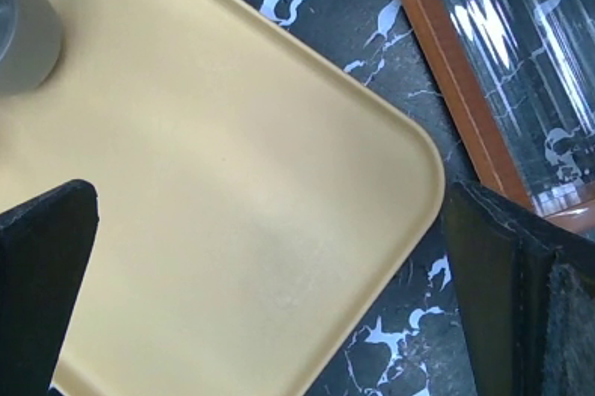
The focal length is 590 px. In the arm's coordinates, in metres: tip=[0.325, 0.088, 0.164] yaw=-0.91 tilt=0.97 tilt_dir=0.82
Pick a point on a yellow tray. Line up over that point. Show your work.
Yellow tray: at (267, 193)
Going straight down, the gripper lands at: (342, 178)
Error right in the picture ≈ -0.038 m
Error up in the picture ≈ -0.008 m
Picture right, in the arm's axes = (cos(yaw), sin(yaw)) = (cos(-0.91), sin(-0.91)) = (0.614, -0.790)
Picture up, in the arm's axes = (-sin(yaw), cos(yaw)) = (0.790, 0.614)
Move = error right × picture right + error up × picture up = -0.038 × (0.614, -0.790) + (-0.008) × (0.790, 0.614) = (-0.030, 0.025) m
New position = tip + move = (0.325, 0.088) + (-0.030, 0.025) = (0.295, 0.113) m
Length of the move = √((-0.030)² + 0.025²) = 0.039 m
Lined up already (within 0.02 m)? 0.039 ≥ 0.02, so no
